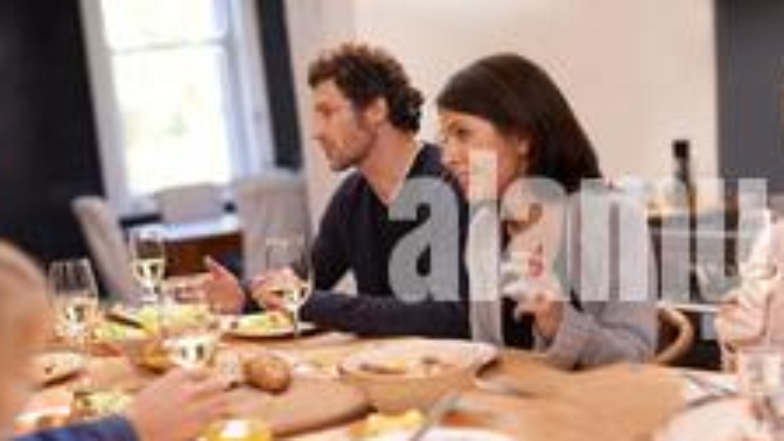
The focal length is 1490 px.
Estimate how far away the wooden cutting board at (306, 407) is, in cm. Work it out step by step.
Edge pixels: (232, 416), (362, 392)
Actual span ≈ 18.8 cm
Span in pixels = √((362 − 232)² + (416 − 392)²) = 132 px
Distance = focal length × actual span ÷ span in pixels = 1490 × 18.8 ÷ 132 = 212.2 cm
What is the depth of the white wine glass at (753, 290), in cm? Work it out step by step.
Edge pixels: (770, 214), (734, 352)
Actual span ≈ 23.0 cm
Span in pixels = √((770 − 734)² + (352 − 214)²) = 143 px
Distance = focal length × actual span ÷ span in pixels = 1490 × 23.0 ÷ 143 = 239.7 cm
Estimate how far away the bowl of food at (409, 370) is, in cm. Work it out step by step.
Edge pixels: (339, 375), (496, 359)
Actual span ≈ 22.1 cm
Span in pixels = √((496 − 339)² + (375 − 359)²) = 158 px
Distance = focal length × actual span ÷ span in pixels = 1490 × 22.1 ÷ 158 = 208.4 cm
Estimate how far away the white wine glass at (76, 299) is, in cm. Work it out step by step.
Edge pixels: (69, 258), (83, 352)
Actual span ≈ 16.2 cm
Span in pixels = √((83 − 69)² + (352 − 258)²) = 95 px
Distance = focal length × actual span ÷ span in pixels = 1490 × 16.2 ÷ 95 = 254.1 cm
